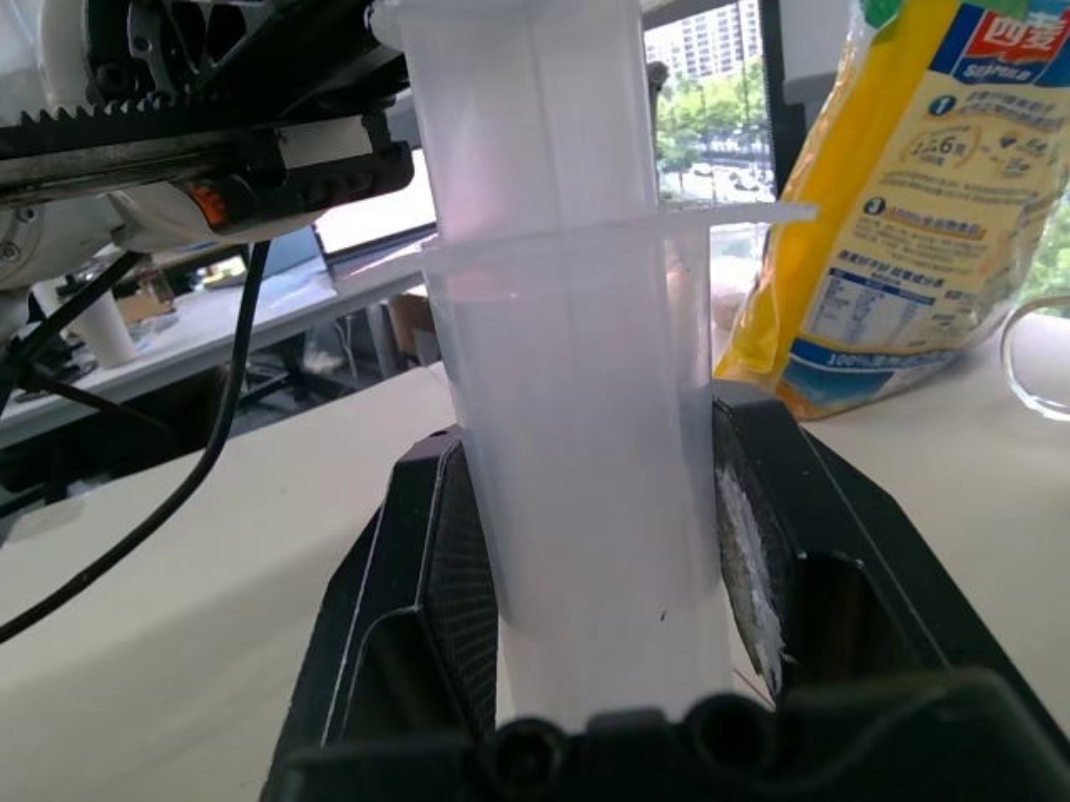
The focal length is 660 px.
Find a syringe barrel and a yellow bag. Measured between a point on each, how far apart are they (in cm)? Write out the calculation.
Syringe barrel: pixel (569, 418), depth: about 7.9 cm
Yellow bag: pixel (903, 199), depth: about 30.8 cm
Gap across the image: about 19.8 cm
Depth gap = 30.8 - 7.9 = 22.9 cm
Total distance = sqrt(gap across the image^2 + depth gap^2) = sqrt(19.8^2 + 22.9^2) = 30.3 cm
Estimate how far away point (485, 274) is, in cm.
7.6
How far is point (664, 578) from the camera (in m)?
0.09
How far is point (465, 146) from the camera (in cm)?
7.7
